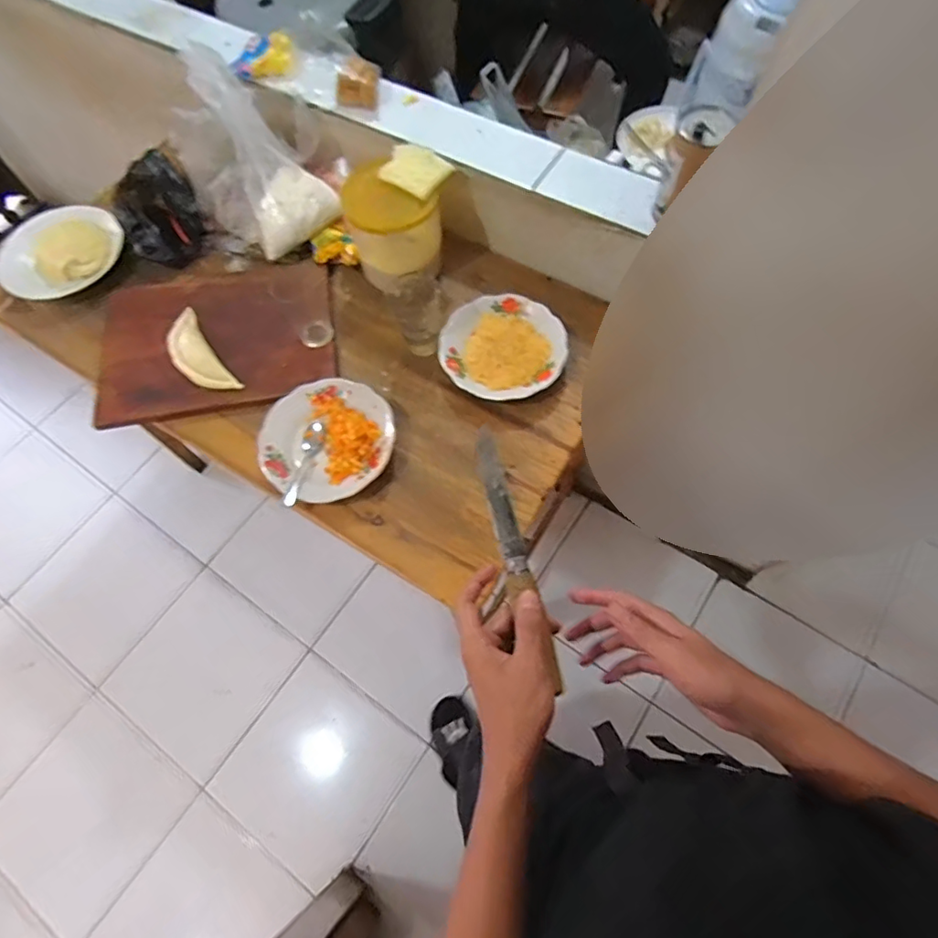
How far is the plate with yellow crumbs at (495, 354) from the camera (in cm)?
92.6
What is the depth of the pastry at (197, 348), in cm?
94.0
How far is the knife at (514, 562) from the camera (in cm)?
49.2
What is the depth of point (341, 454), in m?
0.850
